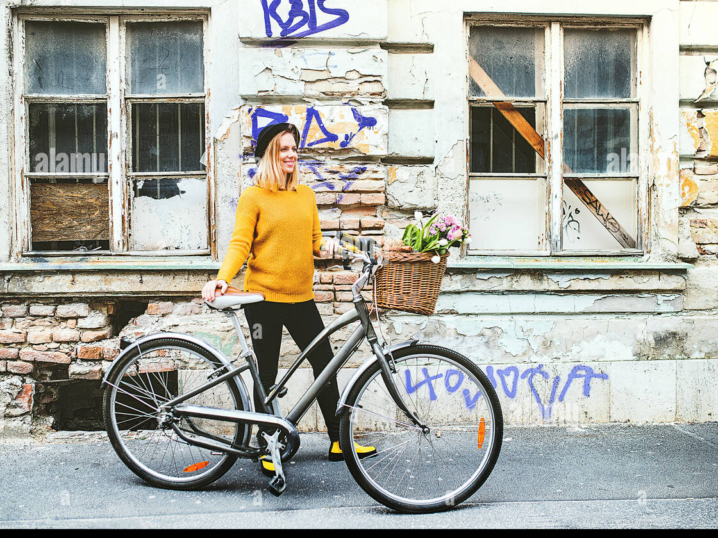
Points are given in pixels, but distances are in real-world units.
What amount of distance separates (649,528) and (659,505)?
348 millimetres

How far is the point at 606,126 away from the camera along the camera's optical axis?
15.7 feet

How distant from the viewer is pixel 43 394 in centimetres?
433

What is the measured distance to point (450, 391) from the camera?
11.6 feet

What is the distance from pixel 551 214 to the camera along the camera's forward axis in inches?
186

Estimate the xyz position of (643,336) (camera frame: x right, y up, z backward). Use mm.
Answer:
(2042, -486, -4551)

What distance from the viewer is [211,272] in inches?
171

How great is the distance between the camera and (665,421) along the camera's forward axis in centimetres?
452

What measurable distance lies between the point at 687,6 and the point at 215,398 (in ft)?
14.1

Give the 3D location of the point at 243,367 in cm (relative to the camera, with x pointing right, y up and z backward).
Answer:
(-58, -50, -318)

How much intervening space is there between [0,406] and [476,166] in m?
3.73

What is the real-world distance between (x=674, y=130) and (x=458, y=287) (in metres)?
1.95

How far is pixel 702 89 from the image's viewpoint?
15.3ft

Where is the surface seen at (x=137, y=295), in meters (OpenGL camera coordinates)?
(-1.52, -0.18, -4.33)

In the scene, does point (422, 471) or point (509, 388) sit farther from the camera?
point (509, 388)

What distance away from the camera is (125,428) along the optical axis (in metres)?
3.33

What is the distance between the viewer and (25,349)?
4257mm

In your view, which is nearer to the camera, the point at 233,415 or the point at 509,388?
the point at 233,415

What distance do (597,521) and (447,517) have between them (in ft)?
2.32

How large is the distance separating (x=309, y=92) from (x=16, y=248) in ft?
7.52
